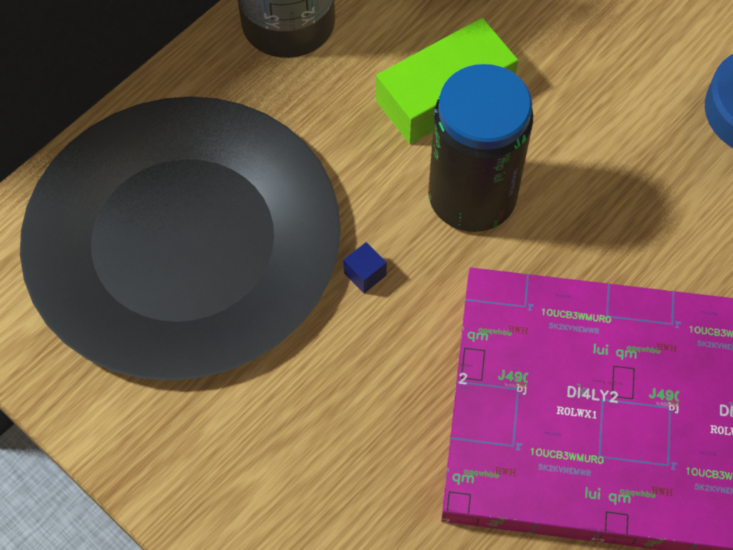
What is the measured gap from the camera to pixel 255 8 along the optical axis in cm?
109.8

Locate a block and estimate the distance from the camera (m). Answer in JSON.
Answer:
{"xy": [429, 71], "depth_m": 1.094}

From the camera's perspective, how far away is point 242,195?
3.558 ft

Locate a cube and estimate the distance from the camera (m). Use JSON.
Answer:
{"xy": [365, 267], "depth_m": 1.030}

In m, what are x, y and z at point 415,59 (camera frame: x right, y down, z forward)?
(0.043, -0.188, 1.100)

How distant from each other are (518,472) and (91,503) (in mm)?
1040

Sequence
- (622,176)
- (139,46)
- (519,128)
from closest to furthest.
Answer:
1. (519,128)
2. (622,176)
3. (139,46)

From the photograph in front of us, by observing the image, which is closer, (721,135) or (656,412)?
(656,412)

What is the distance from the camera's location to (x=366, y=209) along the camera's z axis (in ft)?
3.551

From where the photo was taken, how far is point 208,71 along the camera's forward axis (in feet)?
3.761

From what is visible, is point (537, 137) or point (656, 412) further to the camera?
point (537, 137)

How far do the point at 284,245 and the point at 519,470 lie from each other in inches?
10.84

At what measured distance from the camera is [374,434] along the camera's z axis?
3.261 feet

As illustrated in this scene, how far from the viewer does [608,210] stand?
1080 mm

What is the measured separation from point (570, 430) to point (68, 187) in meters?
0.470

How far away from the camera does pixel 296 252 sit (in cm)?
105.3

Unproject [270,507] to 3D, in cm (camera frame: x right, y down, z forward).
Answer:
(-7.4, 17.9, 96.9)

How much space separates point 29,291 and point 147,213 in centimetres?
11.9

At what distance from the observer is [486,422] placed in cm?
96.6
